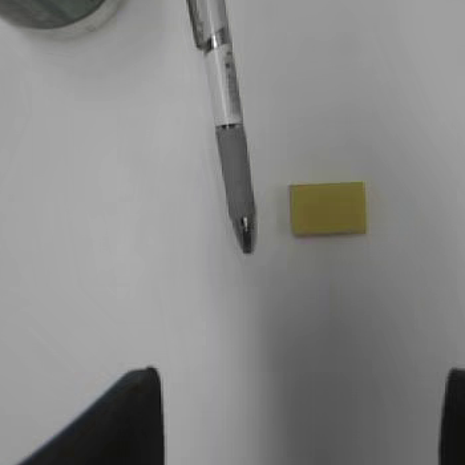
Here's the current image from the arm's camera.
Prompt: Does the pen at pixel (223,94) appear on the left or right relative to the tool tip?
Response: left

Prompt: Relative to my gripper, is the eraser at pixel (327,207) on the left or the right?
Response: right

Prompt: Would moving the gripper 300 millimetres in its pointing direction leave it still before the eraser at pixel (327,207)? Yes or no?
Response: no

